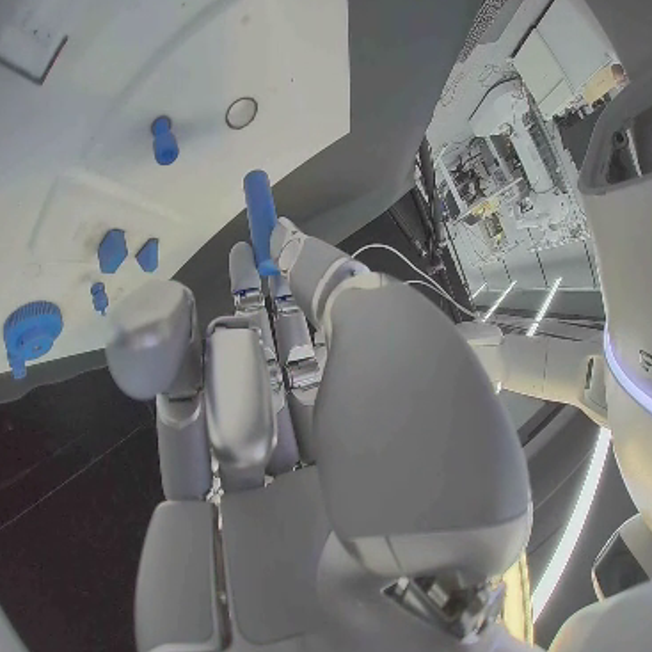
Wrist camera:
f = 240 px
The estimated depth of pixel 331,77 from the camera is 14.1 cm.
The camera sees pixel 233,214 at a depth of 23.2 cm.
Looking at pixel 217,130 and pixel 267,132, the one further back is pixel 267,132.
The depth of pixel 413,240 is 64.9 cm.
